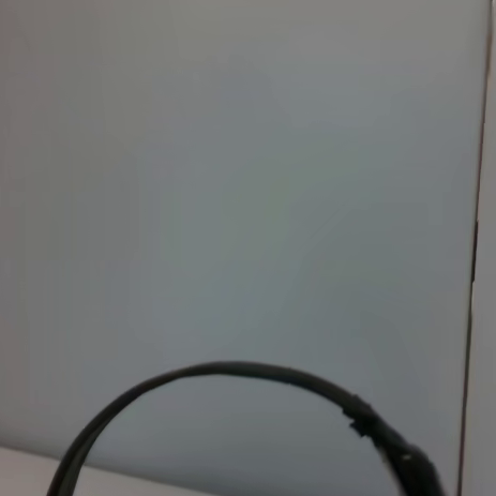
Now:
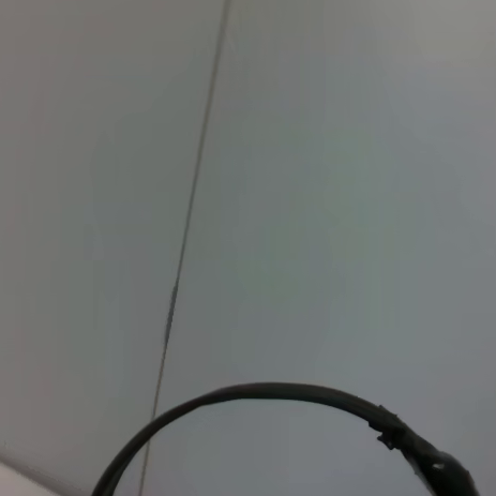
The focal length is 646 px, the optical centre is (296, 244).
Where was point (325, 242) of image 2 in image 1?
[136, 136]
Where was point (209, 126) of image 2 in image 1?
[5, 29]
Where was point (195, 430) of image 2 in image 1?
[25, 331]
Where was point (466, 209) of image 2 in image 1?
[261, 94]
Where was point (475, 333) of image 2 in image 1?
[275, 203]
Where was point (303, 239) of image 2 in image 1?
[115, 135]
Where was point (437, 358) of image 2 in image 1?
[246, 228]
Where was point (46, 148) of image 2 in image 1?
out of view
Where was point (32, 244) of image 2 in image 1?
out of view
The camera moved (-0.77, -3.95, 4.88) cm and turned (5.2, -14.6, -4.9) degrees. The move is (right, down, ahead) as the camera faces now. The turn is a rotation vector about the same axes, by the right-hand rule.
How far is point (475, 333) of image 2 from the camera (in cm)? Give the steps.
Same point in image 1: (275, 203)
Lens distortion: small
Corrected for the turn = (275, 203) rotated by (-5.2, 14.6, 4.9) degrees = (443, 267)
Parallax in y = 267 − 333 = -66 px
Pixels from centre = 267 − 244 = 23 px
Depth = (focal length × move down − pixels from centre × move ahead) ÷ parallax = (646 × (-3.95) − 23 × 4.88) ÷ (-66) = (-2551.7 − 112.24) ÷ (-66) = -2663.94 ÷ (-66) = 40.4 cm
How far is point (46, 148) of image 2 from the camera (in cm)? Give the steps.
Same point in image 1: out of view, so can't triangulate
Depth ≈ 67.1 cm
